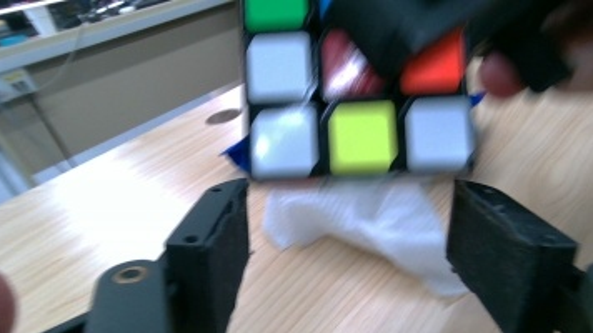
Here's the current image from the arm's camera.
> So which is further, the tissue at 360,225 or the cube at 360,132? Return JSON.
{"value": "tissue"}
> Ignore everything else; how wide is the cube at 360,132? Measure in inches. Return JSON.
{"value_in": 0.7}
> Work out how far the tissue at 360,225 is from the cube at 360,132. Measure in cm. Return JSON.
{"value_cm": 12.7}
